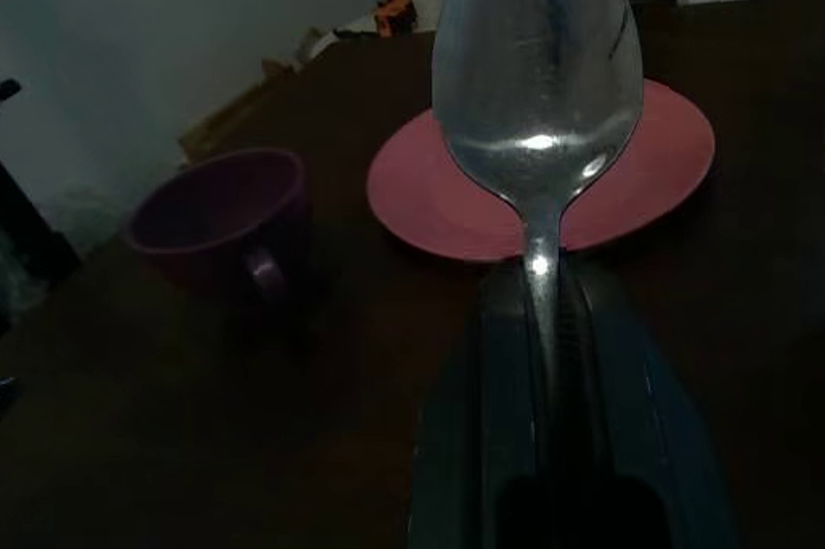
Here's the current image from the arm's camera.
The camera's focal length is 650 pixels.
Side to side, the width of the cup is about 4 inches.
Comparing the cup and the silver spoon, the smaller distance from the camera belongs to the silver spoon.
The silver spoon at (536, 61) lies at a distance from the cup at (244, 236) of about 8 inches.
